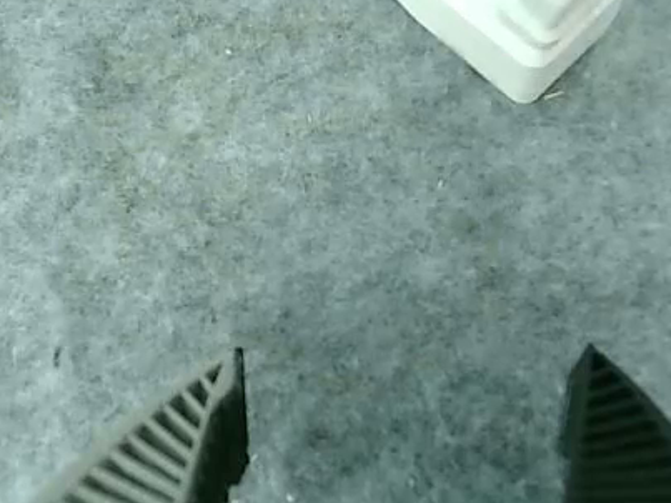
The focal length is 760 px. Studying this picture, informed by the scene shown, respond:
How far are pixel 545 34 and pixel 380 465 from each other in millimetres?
87

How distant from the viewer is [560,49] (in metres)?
0.142

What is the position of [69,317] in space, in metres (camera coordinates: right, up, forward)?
(-0.054, -0.013, 0.154)

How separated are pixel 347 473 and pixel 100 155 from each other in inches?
3.22

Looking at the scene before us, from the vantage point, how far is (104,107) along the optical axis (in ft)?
0.518

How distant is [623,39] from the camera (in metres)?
0.151

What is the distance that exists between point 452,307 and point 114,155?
76 mm

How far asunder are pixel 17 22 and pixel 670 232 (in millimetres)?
141

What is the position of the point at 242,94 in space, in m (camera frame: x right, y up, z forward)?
(-0.019, 0.033, 0.156)

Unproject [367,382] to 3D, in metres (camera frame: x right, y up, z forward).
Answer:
(0.006, -0.025, 0.148)

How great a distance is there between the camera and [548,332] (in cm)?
14.7

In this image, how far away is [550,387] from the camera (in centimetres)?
14.5

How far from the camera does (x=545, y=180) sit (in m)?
0.149

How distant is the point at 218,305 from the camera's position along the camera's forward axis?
0.152 m

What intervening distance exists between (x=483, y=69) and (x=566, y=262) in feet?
0.137

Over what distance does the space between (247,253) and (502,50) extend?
64 millimetres

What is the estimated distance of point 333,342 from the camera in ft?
0.491

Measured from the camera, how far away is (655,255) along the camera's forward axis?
0.146 meters
